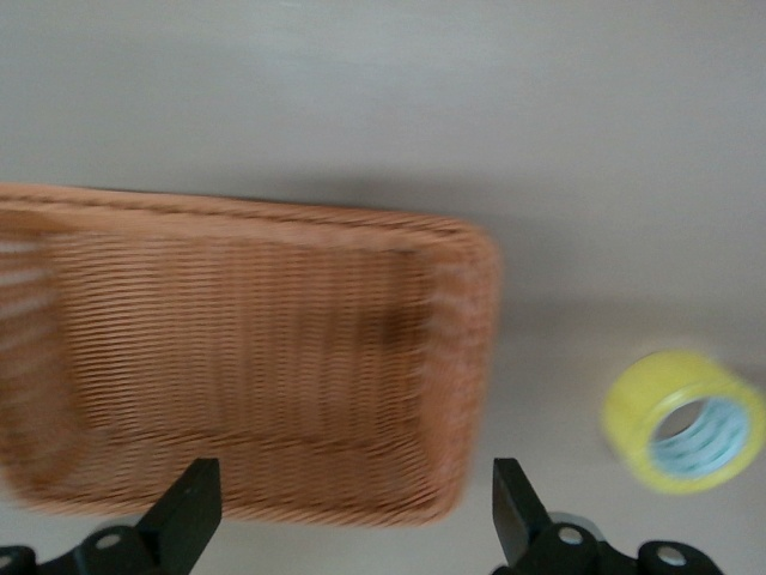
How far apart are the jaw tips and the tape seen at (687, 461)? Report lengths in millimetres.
~360 mm
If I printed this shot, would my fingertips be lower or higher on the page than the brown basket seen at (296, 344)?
lower
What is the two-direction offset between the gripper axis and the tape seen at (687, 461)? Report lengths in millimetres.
right: 266 mm, then down: 101 mm
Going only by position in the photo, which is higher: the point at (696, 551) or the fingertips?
the fingertips
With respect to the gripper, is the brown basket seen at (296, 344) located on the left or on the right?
left
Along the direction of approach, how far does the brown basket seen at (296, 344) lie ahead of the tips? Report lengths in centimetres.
~20.2 cm
